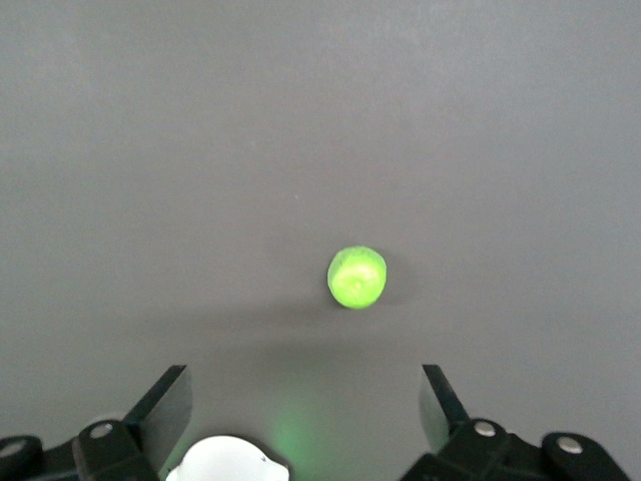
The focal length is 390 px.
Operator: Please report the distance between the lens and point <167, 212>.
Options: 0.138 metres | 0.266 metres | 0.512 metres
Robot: 0.512 metres
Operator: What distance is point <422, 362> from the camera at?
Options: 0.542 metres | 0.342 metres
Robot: 0.542 metres
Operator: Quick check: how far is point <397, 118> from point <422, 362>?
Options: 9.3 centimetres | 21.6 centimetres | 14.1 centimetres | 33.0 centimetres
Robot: 33.0 centimetres
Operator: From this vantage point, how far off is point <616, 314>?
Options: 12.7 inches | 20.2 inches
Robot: 20.2 inches
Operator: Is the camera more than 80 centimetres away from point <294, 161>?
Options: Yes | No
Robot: No
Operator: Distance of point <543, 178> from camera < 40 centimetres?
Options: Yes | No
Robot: No
